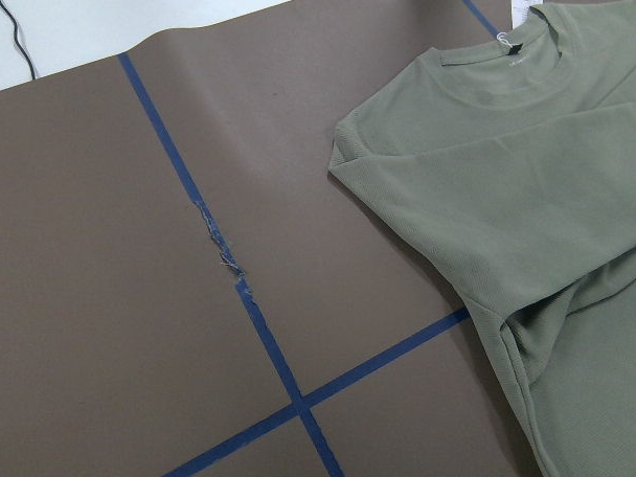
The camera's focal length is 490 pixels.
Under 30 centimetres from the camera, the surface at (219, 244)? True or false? False
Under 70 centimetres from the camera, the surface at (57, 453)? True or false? True
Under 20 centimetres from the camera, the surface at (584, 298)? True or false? False
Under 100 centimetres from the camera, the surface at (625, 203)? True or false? True
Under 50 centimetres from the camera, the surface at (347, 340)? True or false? True
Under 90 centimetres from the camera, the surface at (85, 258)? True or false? True
